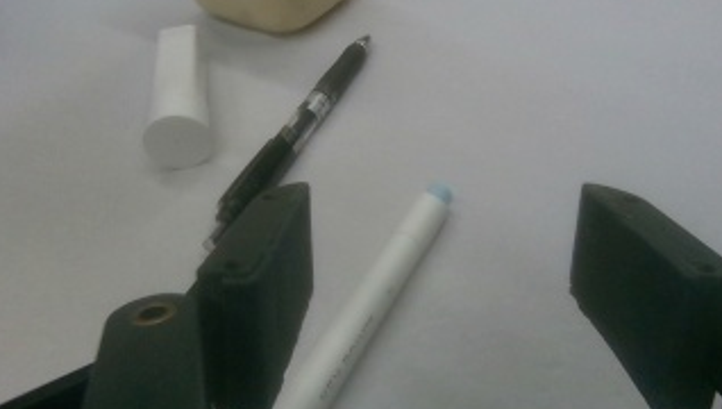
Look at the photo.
Estimate depth: the white pen at <366, 310>. Answer: 15.4 centimeters
Is the surface at <405, 276> more remote from the camera than the surface at <230, 64>? (Y/N) Answer: N
How far into the scene is the surface at <643, 353>, counting from the camera? Answer: 7.5 centimeters
does the surface at <523, 407> sit closer to the lens than the surface at <427, 32> does
(Y/N) Answer: Y
